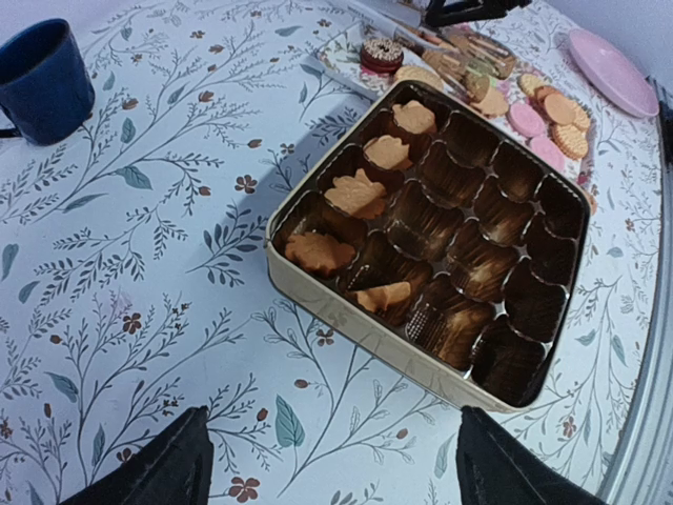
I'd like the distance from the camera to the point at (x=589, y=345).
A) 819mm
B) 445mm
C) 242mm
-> C)
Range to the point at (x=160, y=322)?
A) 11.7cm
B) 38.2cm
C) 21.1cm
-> C)
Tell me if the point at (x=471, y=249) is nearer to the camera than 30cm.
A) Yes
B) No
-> A)
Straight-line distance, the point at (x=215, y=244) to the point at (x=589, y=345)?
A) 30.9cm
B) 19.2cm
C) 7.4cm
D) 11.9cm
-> A)
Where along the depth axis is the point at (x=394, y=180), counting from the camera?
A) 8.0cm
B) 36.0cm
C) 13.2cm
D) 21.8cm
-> D)
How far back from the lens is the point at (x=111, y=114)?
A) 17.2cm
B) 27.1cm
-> B)
